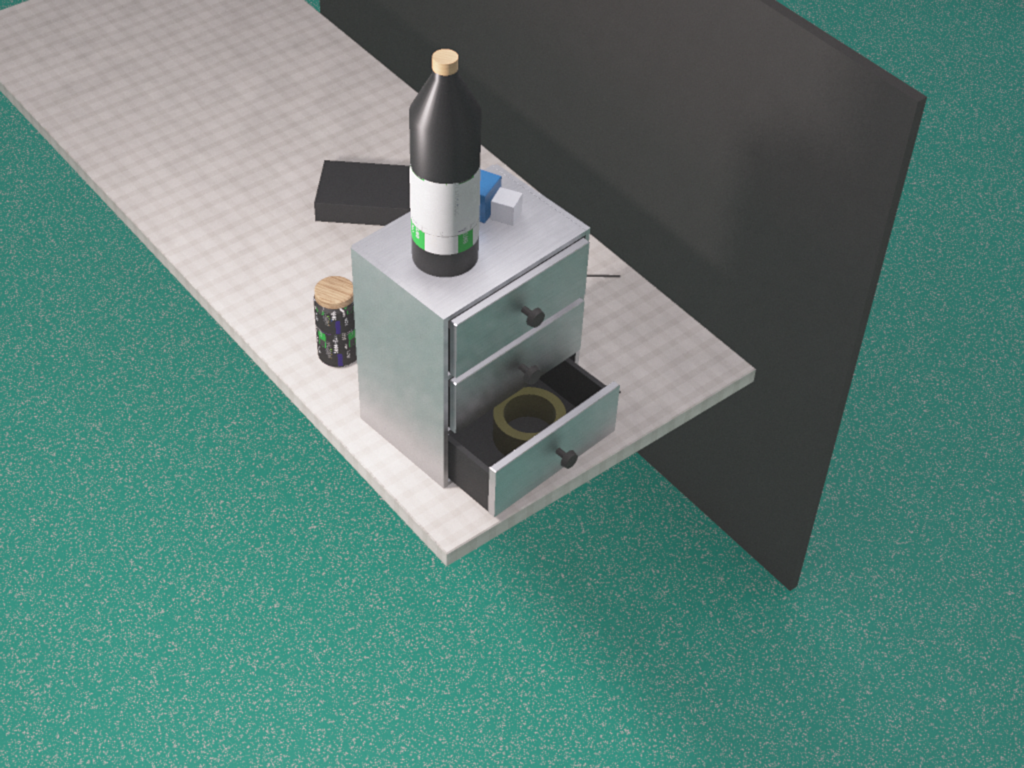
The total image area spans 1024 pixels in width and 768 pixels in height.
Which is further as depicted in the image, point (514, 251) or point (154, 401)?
point (154, 401)

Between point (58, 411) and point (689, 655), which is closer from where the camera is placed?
point (689, 655)

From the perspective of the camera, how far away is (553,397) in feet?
7.557

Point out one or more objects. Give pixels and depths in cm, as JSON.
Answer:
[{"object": "cube", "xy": [506, 206], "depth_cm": 212.4}, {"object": "bottle", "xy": [445, 171], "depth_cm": 194.3}]

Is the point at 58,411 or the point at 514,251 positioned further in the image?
the point at 58,411

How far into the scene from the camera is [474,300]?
6.700ft

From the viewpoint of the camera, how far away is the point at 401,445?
90.00 inches

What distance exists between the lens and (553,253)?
2.116m

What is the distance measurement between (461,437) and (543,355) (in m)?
0.187

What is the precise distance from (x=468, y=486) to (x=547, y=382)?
242 mm

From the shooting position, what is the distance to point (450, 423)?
2.166 meters

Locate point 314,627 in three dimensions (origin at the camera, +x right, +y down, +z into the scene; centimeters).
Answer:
(-36.9, 45.6, 298.4)

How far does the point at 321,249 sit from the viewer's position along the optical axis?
259.8 centimetres

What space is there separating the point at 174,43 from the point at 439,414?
3.937ft

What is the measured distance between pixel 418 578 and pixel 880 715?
895mm

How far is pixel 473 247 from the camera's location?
81.05 inches

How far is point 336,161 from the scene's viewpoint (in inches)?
106.01

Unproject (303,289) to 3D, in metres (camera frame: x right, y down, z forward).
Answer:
(-0.331, -0.150, 2.531)
